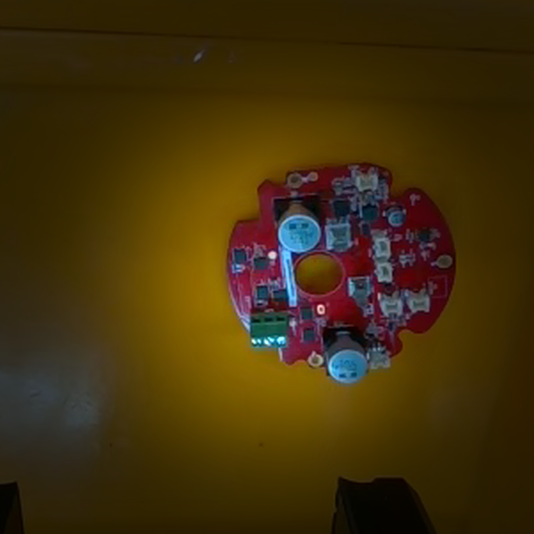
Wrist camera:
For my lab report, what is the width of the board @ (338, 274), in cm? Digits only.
9
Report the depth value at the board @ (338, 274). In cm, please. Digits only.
29
